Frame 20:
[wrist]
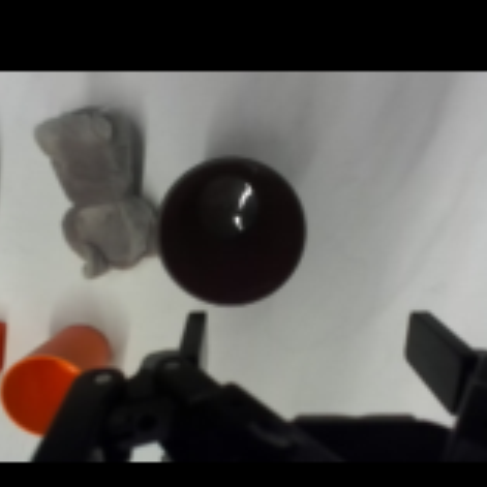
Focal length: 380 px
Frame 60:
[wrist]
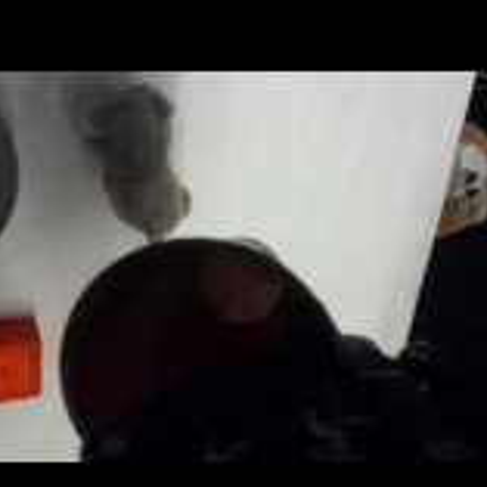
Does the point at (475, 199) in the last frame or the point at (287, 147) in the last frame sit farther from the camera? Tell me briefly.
The point at (475, 199) in the last frame is further away.
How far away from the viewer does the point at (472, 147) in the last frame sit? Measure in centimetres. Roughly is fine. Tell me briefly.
Approximately 115 centimetres.
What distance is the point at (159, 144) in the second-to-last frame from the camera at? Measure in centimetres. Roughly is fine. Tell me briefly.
Close to 35 centimetres.
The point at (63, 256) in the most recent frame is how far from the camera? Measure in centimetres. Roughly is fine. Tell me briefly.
Approximately 36 centimetres.
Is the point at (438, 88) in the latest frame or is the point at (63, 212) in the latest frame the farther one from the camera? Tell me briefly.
It's the point at (438, 88) in the latest frame.
